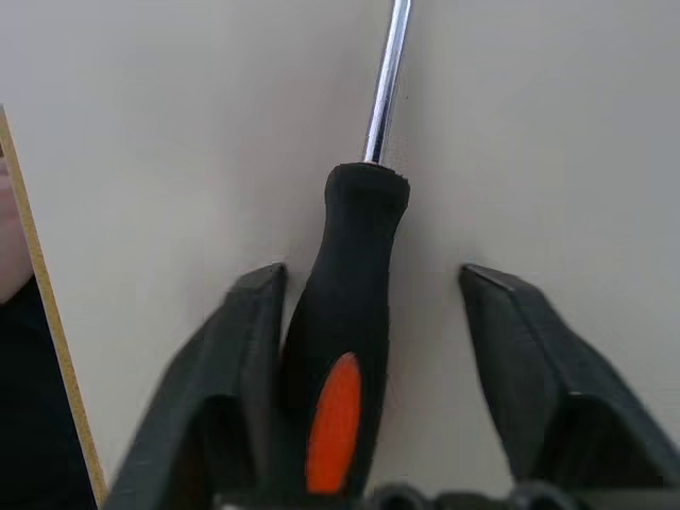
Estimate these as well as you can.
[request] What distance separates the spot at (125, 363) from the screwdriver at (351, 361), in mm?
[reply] Somewhere around 56 millimeters.
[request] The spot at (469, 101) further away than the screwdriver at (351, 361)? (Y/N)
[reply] Y
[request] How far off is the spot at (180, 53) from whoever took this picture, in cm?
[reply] 10.4 centimeters.
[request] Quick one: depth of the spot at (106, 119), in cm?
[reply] Around 10.4 centimeters.
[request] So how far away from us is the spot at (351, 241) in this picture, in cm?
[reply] Maybe 8.7 centimeters.
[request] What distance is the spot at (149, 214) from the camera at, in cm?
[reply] 10.2 centimeters, roughly.
